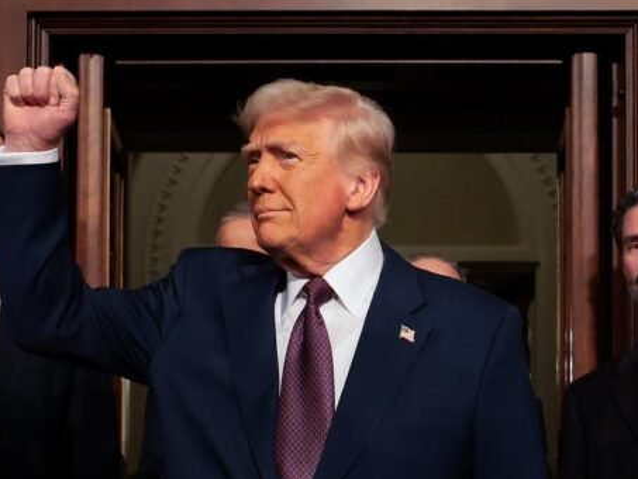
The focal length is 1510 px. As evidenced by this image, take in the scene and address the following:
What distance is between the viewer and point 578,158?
4330 millimetres

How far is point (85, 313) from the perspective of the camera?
2.80 meters

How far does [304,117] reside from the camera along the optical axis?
10.0 ft

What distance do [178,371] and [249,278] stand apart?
0.26 metres

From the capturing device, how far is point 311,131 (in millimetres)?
3029

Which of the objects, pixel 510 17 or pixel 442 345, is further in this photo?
pixel 510 17

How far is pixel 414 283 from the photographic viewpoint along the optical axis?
2882 mm

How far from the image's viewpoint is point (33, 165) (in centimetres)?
259

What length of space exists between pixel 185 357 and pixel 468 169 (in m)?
8.58

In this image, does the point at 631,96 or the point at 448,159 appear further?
the point at 448,159

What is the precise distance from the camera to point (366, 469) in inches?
105

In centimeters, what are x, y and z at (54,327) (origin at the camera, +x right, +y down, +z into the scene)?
(-48, 16, 274)

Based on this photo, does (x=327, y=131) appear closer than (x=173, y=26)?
Yes

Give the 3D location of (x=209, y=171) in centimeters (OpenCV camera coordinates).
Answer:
(-73, -45, 1014)

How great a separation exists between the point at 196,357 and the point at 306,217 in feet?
1.10

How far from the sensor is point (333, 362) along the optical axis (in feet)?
9.21

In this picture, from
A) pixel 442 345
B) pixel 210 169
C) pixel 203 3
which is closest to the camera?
pixel 442 345

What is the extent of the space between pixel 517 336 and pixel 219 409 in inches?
22.5

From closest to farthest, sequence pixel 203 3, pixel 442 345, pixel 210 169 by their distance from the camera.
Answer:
pixel 442 345, pixel 203 3, pixel 210 169

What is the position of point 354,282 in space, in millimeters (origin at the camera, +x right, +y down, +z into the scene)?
(67, 82, 2891)

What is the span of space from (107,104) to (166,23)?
33cm

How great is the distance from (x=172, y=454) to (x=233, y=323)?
27 centimetres

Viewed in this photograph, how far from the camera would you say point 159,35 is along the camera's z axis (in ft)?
13.7
